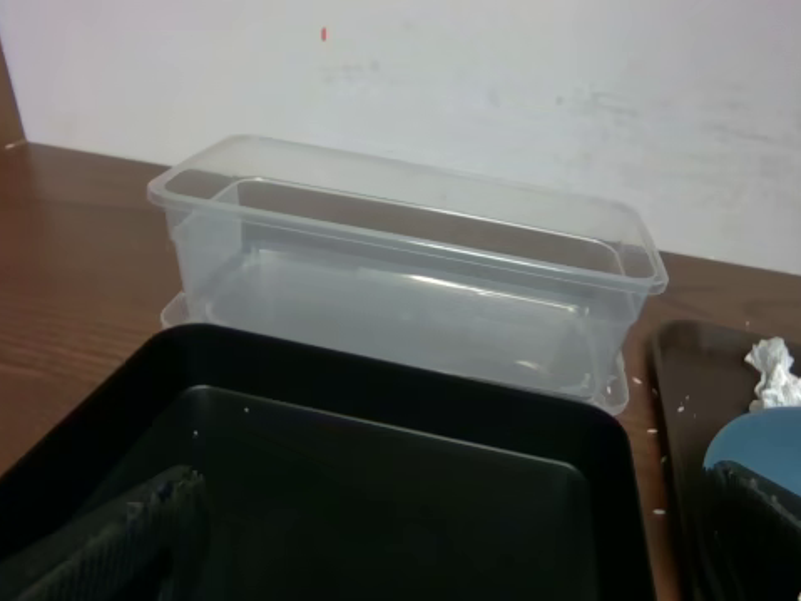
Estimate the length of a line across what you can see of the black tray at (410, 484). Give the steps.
Actual size ≈ 28.6 cm
Edges: (20, 462), (631, 462)
Apparent size = 631 - 20 = 611 px
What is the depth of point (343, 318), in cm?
38.2
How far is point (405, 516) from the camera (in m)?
0.278
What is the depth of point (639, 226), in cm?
37.3
